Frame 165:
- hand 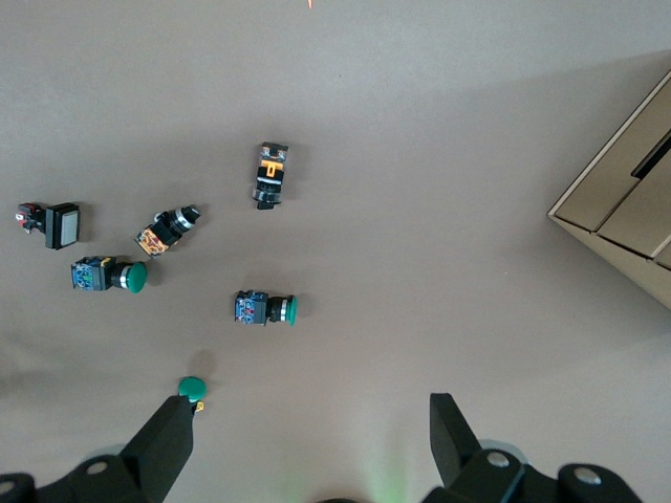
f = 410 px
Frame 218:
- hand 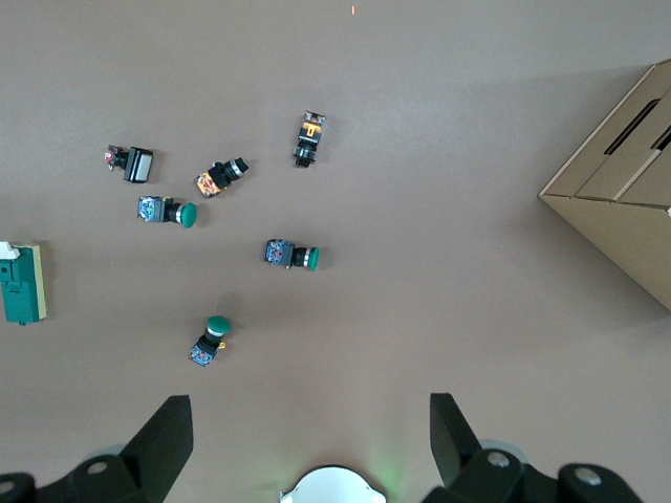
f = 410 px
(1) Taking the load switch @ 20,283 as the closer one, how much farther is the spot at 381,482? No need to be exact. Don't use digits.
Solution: one hundred eleven millimetres
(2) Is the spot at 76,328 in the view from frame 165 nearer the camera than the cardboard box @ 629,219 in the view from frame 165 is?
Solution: no
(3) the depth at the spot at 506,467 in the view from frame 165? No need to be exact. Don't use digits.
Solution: one hundred millimetres
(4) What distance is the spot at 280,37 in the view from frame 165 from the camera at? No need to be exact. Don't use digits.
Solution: four hundred thirty-nine millimetres
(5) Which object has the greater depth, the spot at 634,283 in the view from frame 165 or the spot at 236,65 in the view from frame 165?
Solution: the spot at 634,283 in the view from frame 165
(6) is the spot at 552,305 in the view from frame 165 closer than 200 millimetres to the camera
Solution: no
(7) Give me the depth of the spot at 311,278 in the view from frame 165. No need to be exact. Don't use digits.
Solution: five hundred forty millimetres
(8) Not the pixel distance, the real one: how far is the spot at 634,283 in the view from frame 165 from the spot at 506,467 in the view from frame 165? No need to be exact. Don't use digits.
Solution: six hundred ten millimetres
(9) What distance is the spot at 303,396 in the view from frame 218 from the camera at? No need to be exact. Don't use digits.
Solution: six hundred eighty-eight millimetres
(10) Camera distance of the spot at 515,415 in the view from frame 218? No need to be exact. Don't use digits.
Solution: six hundred ninety-four millimetres
